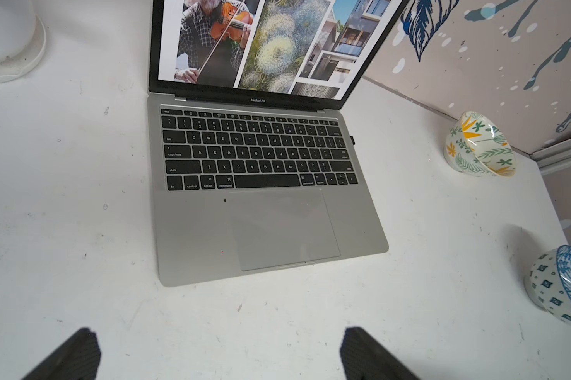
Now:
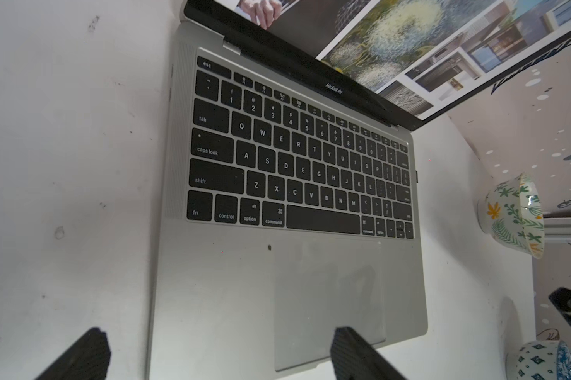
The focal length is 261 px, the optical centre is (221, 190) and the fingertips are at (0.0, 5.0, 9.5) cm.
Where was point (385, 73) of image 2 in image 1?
[285, 80]
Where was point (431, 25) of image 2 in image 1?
[292, 47]
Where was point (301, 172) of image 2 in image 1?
[241, 155]
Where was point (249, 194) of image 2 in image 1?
[205, 172]
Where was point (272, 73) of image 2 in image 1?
[210, 104]
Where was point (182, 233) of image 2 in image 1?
[166, 198]
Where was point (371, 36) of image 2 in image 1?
[259, 65]
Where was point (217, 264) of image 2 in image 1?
[191, 212]
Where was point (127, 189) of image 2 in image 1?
[134, 182]
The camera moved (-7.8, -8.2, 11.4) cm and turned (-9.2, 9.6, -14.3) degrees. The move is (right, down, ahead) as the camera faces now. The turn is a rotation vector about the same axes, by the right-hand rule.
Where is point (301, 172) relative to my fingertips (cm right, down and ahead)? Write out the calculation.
Same point in image 1: (241, 155)
Lens distortion: small
Without the rotation = (241, 155) rotated by (9.2, -9.6, 14.3) degrees = (211, 112)
Shift in x = 211 - 301 = -90 px
Pixels from centre = 211 - 221 = -10 px
Depth = (focal length × move right - pixels from centre × move ahead) / shift = (261 × (-7.8) - (-10) × 11.4) / (-90) = (-2035.8 - (-114)) / (-90) = -1921.8 / (-90) = 21.4 cm
Right of the camera = (x - centre x) × depth / focal length = (301 - 221) × 21.4 / 261 = 6.6 cm
Down from the camera = (y - centre y) × depth / focal length = (172 - 190) × 21.4 / 261 = -1.5 cm
Offset = (right, down, depth) - fingertips = (6.6, -1.5, 21.4) - (0.0, 5.0, 9.5) = (6.6, -6.5, 11.9) cm
Would the fingertips close on that exact spot? no
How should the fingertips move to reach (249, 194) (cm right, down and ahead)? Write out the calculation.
Same point in image 1: (205, 172)
Lens distortion: small
Without the rotation = (205, 172) rotated by (9.2, -9.6, 14.3) degrees = (170, 119)
Shift in x = 170 - 249 = -79 px
Pixels from centre = 170 - 221 = -51 px
Depth = (focal length × move right - pixels from centre × move ahead) / shift = (261 × (-7.8) - (-51) × 11.4) / (-79) = (-2035.8 - (-581.4)) / (-79) = -1454.4 / (-79) = 18.4 cm
Right of the camera = (x - centre x) × depth / focal length = (249 - 221) × 18.4 / 261 = 2.0 cm
Down from the camera = (y - centre y) × depth / focal length = (194 - 190) × 18.4 / 261 = 0.3 cm
Offset = (right, down, depth) - fingertips = (2.0, 0.3, 18.4) - (0.0, 5.0, 9.5) = (2.0, -4.7, 8.9) cm
Would the fingertips close on that exact spot? no
